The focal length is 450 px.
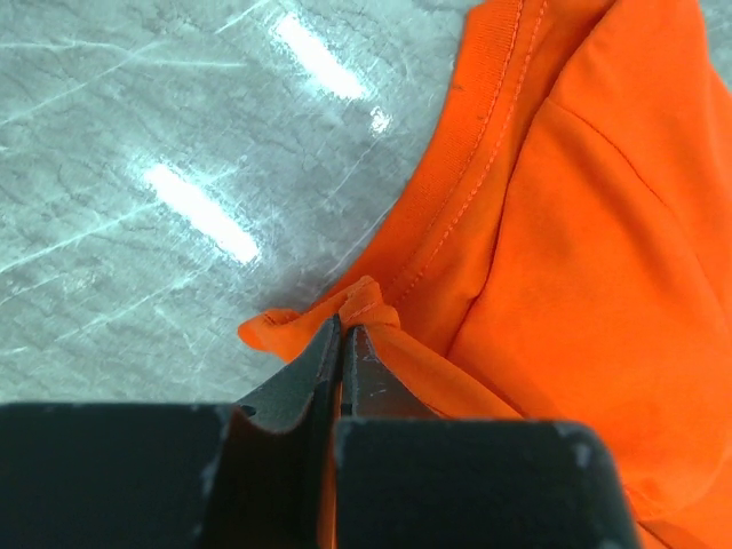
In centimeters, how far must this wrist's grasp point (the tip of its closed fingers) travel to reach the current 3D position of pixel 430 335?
7.2

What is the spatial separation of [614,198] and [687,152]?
0.114 ft

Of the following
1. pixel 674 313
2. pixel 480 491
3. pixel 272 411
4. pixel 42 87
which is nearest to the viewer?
pixel 480 491

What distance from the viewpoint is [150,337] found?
0.208 meters

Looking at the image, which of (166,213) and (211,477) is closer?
(211,477)

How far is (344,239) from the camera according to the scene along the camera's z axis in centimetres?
19.9

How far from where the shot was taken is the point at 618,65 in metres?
0.176

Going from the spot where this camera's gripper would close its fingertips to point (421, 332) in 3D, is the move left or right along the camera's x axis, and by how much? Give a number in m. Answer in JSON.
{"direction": "right", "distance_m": 0.033}

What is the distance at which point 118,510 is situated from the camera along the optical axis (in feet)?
0.096

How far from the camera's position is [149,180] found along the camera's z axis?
0.609ft

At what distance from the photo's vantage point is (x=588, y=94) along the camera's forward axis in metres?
0.180

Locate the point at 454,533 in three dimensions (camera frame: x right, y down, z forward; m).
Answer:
(0.006, 0.016, 0.029)

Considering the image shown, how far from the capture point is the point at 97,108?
17.6 cm

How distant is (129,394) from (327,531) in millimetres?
172

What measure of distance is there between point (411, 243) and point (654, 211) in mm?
108

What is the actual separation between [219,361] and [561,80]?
194 millimetres

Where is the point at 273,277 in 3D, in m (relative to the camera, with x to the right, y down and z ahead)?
(-0.041, 0.000, 0.202)

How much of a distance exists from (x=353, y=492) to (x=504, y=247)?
0.602ft

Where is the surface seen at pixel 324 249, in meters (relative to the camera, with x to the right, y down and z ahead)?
(-0.018, -0.012, 0.200)

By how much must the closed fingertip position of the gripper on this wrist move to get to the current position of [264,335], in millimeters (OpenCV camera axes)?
(-38, 8, 49)

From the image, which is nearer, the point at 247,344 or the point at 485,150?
the point at 485,150

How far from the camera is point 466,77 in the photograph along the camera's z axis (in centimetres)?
18.0

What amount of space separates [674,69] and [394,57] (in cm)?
11.1

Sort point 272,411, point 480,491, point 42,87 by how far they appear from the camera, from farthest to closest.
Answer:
point 42,87
point 272,411
point 480,491

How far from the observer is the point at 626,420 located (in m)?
0.227

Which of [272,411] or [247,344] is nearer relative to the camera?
[272,411]

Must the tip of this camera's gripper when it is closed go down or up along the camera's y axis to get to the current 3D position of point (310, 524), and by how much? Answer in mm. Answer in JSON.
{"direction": "down", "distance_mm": 21}
